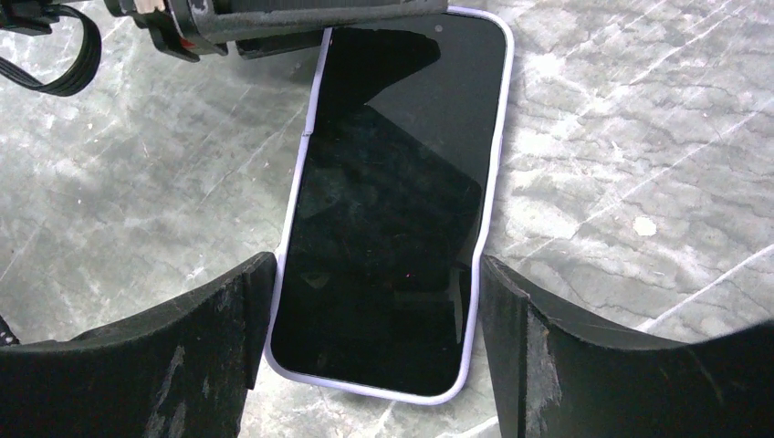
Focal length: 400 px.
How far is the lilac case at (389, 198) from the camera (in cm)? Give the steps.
True span ≈ 8.0 cm
Edges: (292, 184), (491, 213)
Apparent span = √((491 − 292)² + (213 − 184)²) = 201 px
Depth = focal length × true span / apparent span = 400 × 8.0 / 201 = 15.9 cm
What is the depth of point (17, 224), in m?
0.233
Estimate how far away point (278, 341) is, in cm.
15.3
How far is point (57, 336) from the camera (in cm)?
21.0
